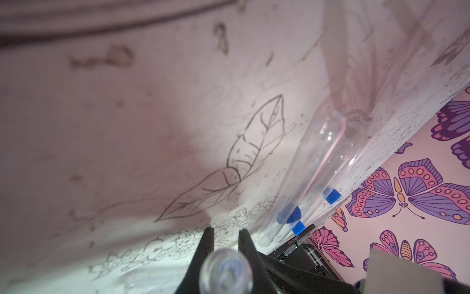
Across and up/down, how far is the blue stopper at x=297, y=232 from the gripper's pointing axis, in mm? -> 86mm right, 92mm down.
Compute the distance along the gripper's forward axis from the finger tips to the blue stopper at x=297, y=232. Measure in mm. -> 71mm.
